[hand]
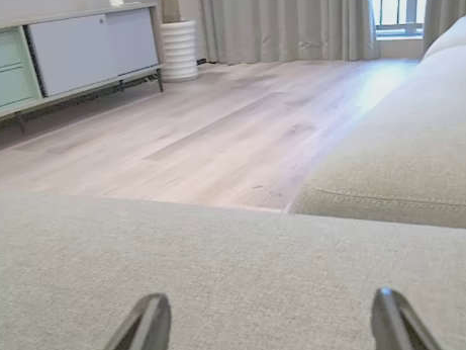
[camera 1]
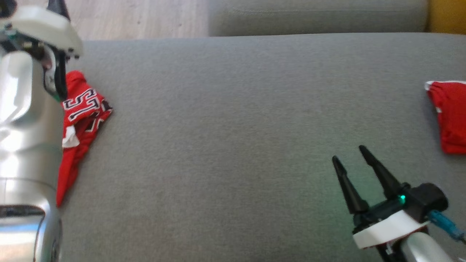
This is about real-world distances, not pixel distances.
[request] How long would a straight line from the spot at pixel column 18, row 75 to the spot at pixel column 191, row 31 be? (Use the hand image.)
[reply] 1.42 meters.
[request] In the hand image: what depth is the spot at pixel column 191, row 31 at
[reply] 3.53 meters.
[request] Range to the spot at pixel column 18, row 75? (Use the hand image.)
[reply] 2.38 meters.
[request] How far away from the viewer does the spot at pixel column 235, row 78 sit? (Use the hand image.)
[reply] 3.47 meters.
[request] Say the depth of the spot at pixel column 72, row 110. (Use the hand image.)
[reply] 3.00 meters.
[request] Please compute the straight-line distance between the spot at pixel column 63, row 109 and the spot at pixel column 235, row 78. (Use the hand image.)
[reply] 1.11 meters.
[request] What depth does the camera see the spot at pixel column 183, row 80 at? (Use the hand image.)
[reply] 3.57 meters.
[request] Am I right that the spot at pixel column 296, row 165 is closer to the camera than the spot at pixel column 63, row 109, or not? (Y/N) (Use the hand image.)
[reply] Y.
